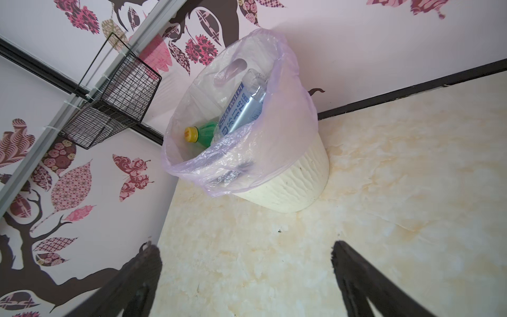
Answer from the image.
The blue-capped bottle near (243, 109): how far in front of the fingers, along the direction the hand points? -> 18.1 centimeters.
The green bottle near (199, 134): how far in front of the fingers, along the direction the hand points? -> 28.8 centimeters.
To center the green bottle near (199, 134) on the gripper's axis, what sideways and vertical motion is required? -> 9.4 centimeters to the left, 5.3 centimeters down.
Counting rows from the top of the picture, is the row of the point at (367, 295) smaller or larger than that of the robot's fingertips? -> Larger.
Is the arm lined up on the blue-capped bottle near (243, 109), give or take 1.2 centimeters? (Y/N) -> N.
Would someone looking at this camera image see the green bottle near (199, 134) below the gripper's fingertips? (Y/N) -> N.
